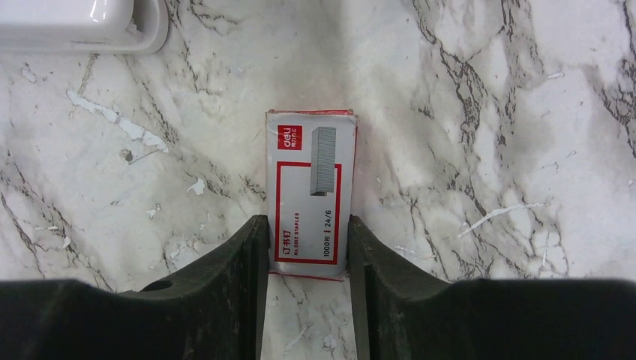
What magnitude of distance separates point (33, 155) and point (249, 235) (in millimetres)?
128

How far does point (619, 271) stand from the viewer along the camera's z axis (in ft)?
0.49

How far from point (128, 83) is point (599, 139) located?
21.4 cm

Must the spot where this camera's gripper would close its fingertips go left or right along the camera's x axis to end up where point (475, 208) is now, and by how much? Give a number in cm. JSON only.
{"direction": "right", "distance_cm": 7.7}

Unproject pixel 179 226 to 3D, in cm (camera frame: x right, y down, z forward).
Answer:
(-6.9, 2.2, 15.9)

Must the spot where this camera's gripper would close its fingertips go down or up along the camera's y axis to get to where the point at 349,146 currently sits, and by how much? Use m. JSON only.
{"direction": "up", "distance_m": 0.033}

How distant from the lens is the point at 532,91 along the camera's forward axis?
5.52 inches

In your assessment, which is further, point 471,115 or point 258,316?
point 471,115

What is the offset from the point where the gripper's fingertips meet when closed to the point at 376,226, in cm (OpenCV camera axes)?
(3.2, 0.2, 0.4)

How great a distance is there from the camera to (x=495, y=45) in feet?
0.45

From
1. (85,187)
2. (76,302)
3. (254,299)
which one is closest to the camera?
(76,302)

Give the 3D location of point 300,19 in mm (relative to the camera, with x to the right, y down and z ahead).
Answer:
(-8, -71, 141)

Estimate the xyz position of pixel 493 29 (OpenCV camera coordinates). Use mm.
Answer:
(74, -65, 137)

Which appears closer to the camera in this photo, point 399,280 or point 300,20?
point 399,280

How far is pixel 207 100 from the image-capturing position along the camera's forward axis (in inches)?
5.87

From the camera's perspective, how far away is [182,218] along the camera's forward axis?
159mm

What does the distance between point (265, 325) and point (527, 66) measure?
0.563 feet

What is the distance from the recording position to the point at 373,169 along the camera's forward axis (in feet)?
0.49

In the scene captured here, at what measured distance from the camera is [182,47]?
0.15 meters

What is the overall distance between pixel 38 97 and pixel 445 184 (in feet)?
0.64

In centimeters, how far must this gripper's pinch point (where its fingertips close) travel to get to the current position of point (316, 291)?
3.7

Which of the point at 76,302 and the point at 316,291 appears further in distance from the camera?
the point at 316,291

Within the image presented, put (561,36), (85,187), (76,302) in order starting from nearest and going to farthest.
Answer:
1. (76,302)
2. (561,36)
3. (85,187)

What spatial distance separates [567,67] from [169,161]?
183mm

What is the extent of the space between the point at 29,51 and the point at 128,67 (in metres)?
0.05

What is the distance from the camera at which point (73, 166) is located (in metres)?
0.16

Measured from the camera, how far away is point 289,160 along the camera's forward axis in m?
0.14
